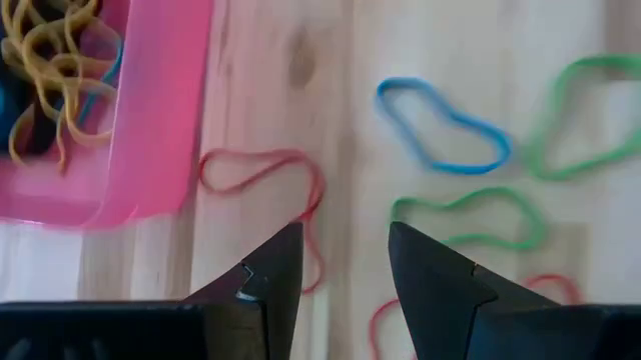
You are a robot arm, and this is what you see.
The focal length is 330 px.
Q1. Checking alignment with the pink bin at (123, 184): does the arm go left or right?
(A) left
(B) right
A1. (A) left

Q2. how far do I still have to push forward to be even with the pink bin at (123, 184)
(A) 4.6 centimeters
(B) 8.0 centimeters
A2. (A) 4.6 centimeters

